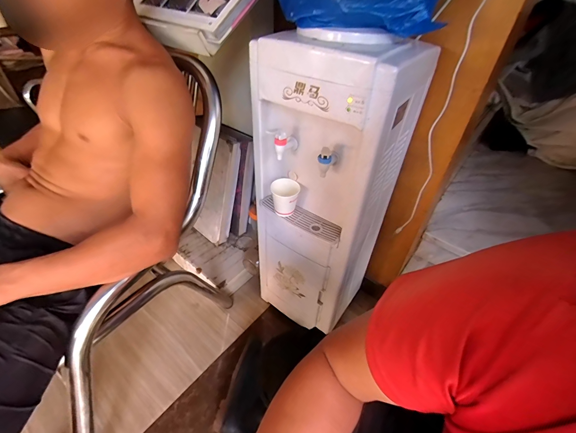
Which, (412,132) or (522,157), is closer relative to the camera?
(412,132)

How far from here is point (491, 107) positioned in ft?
5.958

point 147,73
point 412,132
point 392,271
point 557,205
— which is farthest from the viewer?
point 557,205

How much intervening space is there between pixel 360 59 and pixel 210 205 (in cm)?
81.6

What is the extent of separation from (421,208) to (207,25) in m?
0.701

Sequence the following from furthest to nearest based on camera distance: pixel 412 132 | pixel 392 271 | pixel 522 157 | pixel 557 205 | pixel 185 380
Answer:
pixel 522 157, pixel 557 205, pixel 392 271, pixel 185 380, pixel 412 132

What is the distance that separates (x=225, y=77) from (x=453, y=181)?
1.174m

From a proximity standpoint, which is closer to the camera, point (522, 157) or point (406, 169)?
point (406, 169)

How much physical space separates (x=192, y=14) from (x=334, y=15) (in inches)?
11.17

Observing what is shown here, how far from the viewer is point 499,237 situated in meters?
1.093

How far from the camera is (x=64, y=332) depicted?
470 mm

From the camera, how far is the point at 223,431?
717 millimetres

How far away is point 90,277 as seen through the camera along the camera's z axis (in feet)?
1.451

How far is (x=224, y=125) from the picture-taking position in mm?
1045

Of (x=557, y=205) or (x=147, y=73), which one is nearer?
(x=147, y=73)

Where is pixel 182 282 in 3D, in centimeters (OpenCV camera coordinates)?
(-28.2, 17.7, 74.4)

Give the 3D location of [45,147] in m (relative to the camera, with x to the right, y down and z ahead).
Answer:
(-0.480, -0.136, 0.550)

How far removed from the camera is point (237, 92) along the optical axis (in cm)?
94.1

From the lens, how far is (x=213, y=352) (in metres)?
0.915

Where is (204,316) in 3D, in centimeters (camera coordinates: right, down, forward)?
(-30.3, 36.2, 101.3)

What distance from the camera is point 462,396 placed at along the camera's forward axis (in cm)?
19.5

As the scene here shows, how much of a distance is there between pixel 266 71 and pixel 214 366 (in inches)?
33.66

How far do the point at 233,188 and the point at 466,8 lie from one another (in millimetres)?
807
